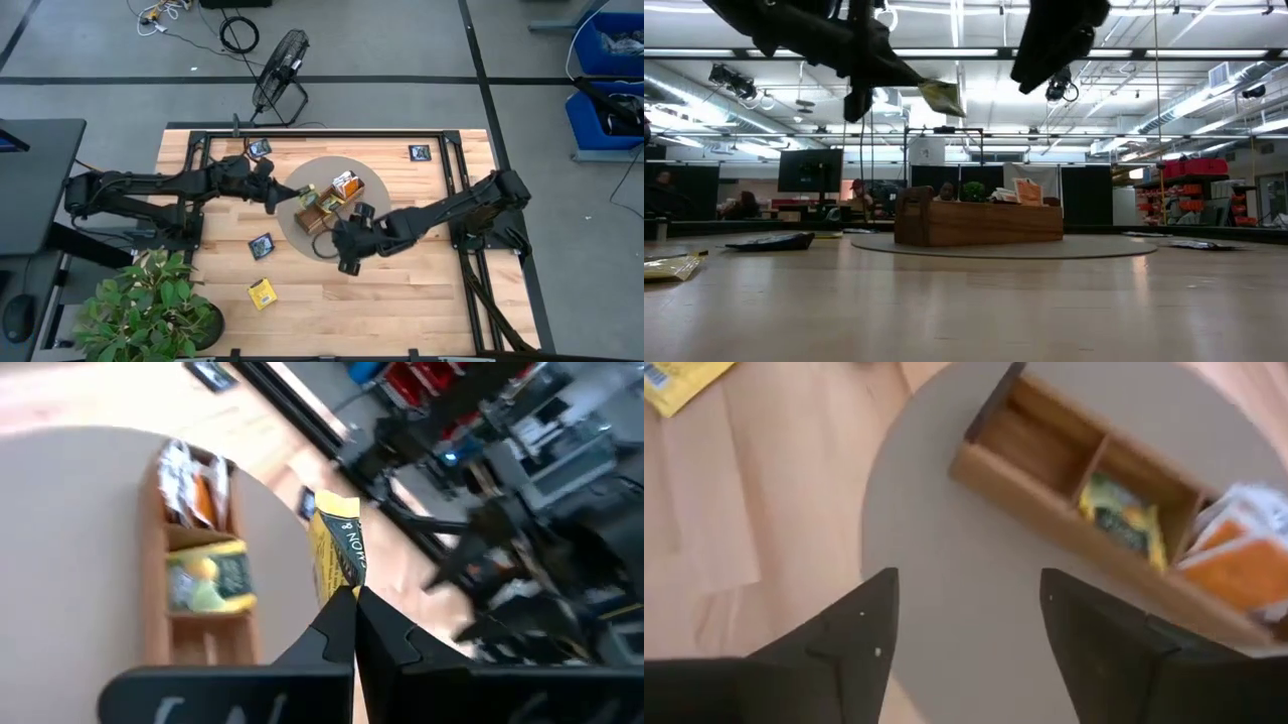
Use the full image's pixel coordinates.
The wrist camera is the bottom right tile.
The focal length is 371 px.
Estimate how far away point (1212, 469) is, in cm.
31.6
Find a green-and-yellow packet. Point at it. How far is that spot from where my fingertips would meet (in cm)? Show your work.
Where the fingertips would meet: at (975, 584), depth ~ 10.9 cm
Green-and-yellow packet: at (1124, 516), depth ~ 24.7 cm
Forward = object depth - fingertip depth = 24.7 - 10.9 = 13.8 cm
Right of the fingertips ~ 11.3 cm
Down from the fingertips ~ -2.2 cm
Distance = sqrt(forward**2 + right**2 + down**2) = sqrt(13.8**2 + 11.3**2 + (-2.2)**2) = 18.0 cm
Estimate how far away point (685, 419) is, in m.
0.269
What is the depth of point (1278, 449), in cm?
33.2
